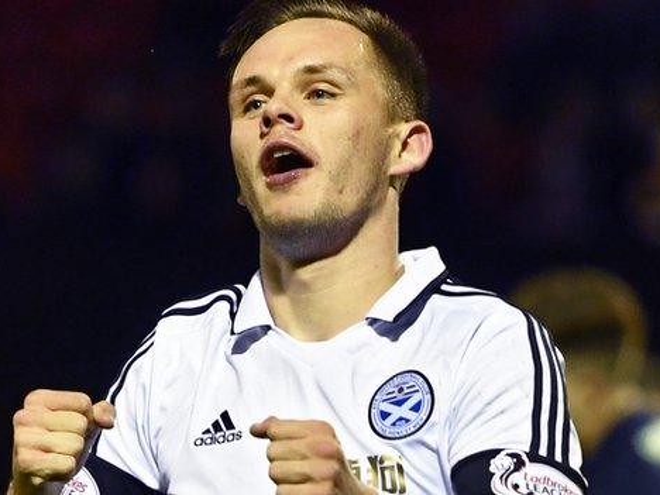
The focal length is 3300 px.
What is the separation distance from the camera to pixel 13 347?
23.3 feet

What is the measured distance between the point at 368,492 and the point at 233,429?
0.61 metres

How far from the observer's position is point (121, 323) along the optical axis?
7.05 meters

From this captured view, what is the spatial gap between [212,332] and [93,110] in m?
2.56

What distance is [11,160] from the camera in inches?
292

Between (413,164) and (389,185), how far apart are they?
59 millimetres

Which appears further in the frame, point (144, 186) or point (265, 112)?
point (144, 186)

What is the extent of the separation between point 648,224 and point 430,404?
2561 mm

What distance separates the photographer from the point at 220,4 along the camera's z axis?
24.5 ft

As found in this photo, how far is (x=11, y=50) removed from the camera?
24.8 ft

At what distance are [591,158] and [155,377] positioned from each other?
239 centimetres

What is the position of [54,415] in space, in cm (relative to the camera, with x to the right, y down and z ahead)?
(-35, 21, 416)

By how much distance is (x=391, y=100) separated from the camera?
497 centimetres

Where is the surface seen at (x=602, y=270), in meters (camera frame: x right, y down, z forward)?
(0.56, 0.05, 6.82)

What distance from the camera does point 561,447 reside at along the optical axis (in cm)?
430

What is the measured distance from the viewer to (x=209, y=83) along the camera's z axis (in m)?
7.44

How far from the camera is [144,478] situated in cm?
477

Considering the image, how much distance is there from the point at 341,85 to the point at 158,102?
2639mm

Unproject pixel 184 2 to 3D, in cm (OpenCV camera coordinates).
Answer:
(-33, -56, 751)

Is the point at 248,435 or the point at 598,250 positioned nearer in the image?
the point at 248,435
